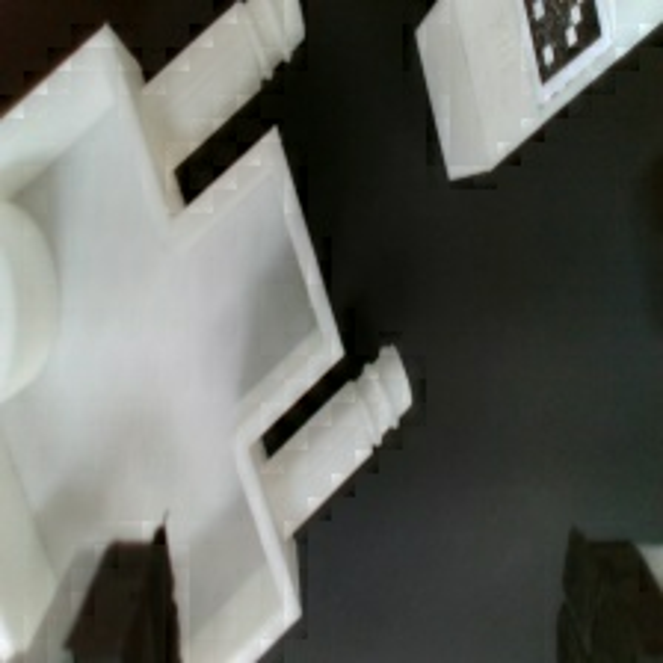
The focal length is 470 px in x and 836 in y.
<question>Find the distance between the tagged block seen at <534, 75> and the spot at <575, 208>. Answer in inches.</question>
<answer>2.0 in</answer>
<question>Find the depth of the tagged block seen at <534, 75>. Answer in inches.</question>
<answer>5.1 in</answer>
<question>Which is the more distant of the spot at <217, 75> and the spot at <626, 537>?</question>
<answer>the spot at <626, 537></answer>
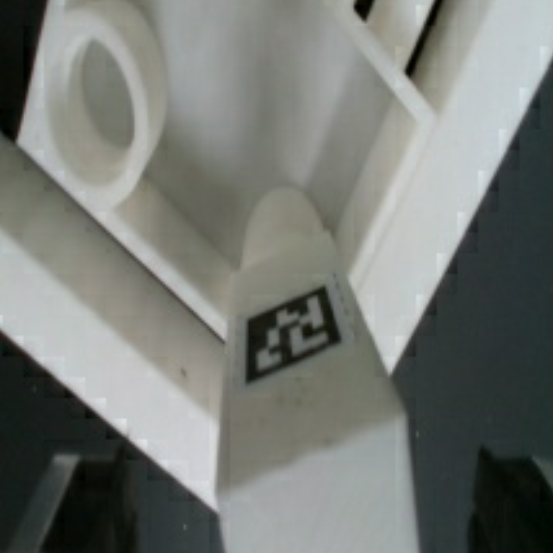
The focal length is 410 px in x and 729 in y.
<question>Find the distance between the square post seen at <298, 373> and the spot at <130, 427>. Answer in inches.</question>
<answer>3.6 in</answer>
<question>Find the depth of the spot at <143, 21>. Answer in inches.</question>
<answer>5.3 in</answer>
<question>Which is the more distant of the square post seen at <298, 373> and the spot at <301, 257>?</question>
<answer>the spot at <301, 257></answer>
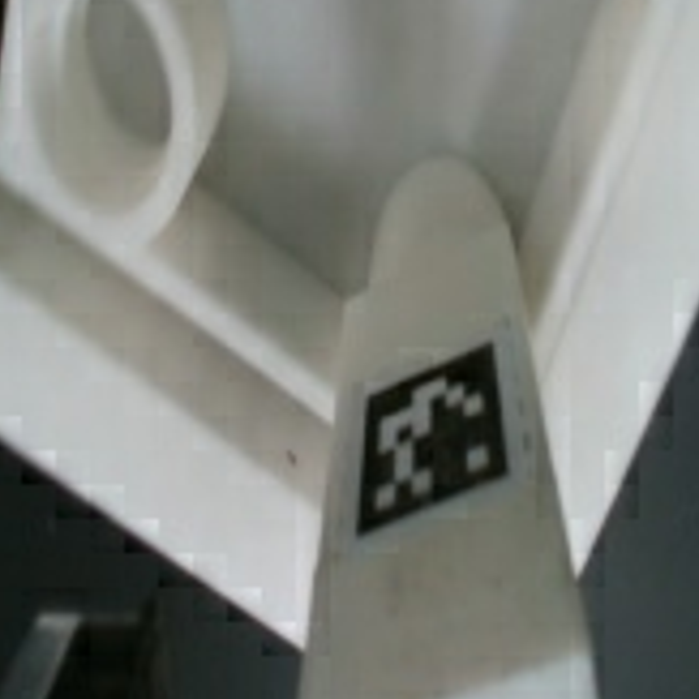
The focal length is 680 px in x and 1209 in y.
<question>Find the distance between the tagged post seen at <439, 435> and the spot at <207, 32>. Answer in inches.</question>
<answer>2.8 in</answer>
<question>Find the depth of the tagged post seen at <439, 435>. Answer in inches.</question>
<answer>3.7 in</answer>
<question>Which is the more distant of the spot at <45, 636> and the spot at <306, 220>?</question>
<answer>the spot at <306, 220></answer>
